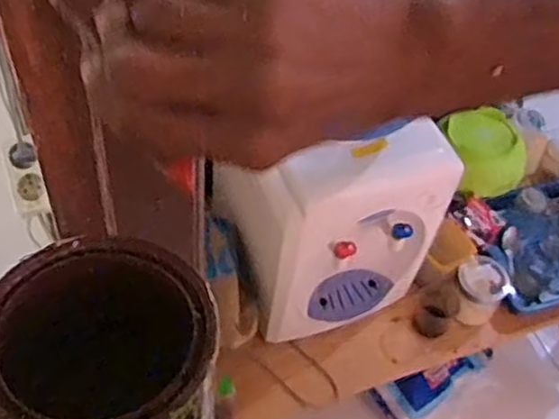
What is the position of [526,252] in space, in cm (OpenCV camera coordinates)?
(51.0, 8.5, 149.9)

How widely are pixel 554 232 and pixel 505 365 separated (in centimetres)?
36.0

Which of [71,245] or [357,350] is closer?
[71,245]

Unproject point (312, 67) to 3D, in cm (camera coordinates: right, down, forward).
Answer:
(1.2, -5.2, 25.2)

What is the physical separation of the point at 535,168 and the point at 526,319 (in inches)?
13.67

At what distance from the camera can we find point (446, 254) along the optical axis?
1.34 m

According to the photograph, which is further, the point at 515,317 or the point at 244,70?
the point at 515,317

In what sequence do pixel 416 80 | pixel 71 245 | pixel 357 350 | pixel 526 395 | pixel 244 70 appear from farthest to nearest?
pixel 526 395, pixel 357 350, pixel 71 245, pixel 416 80, pixel 244 70

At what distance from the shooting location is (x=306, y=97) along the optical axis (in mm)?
254

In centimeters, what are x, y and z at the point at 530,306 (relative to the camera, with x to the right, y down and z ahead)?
(49.9, 19.0, 145.7)

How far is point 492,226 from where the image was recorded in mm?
1502

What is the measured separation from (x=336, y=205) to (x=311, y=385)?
0.37 m

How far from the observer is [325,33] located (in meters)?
0.25

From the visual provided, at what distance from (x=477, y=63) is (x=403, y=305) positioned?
1.12 m

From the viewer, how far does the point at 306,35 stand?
0.25 m

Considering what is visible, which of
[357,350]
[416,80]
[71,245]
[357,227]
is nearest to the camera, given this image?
[416,80]

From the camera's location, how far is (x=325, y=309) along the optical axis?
1.30 metres

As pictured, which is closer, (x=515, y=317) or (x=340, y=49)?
(x=340, y=49)

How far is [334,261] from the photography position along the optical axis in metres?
1.16

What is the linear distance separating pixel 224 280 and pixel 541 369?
90.9cm

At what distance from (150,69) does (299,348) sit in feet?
3.71

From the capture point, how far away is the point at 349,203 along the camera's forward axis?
1147 mm

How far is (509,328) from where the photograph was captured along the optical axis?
1419 millimetres
